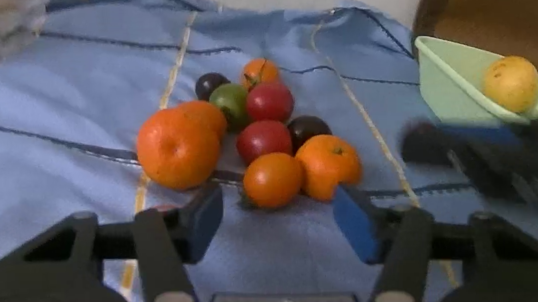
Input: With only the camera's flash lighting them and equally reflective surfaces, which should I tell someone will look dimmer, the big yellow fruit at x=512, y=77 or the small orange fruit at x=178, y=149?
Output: The big yellow fruit
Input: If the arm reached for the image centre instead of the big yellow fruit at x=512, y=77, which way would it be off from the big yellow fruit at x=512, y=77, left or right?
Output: Left
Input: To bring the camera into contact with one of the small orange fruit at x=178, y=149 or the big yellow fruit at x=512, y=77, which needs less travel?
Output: The small orange fruit
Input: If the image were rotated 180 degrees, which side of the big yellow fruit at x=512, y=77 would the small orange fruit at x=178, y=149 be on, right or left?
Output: Right
